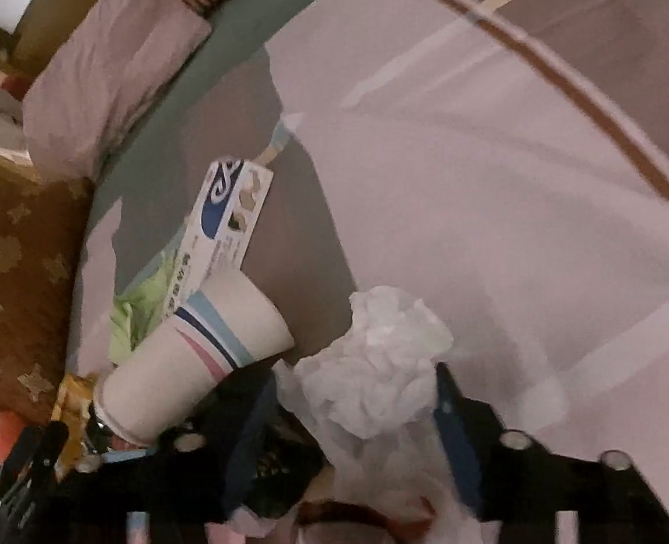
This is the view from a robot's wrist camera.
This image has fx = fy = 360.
[request] How far is the striped bed quilt at (563, 194) from where the picture was taken? Report lengths in inches. Round it. Digits only.
[reply] 5
[request] quick check: the crumpled white tissue wad at (376, 370) or pixel (218, 451) closer to cam?
[reply] pixel (218, 451)
[request] Say how far the crumpled white tissue wad at (376, 370) is from pixel (420, 104). Report lengths in inches. Round it. Digits only.
[reply] 6
[request] I want to know how far pixel (68, 255) is from the camera. Report lengths in inches. Round it. Digits only.
[reply] 19
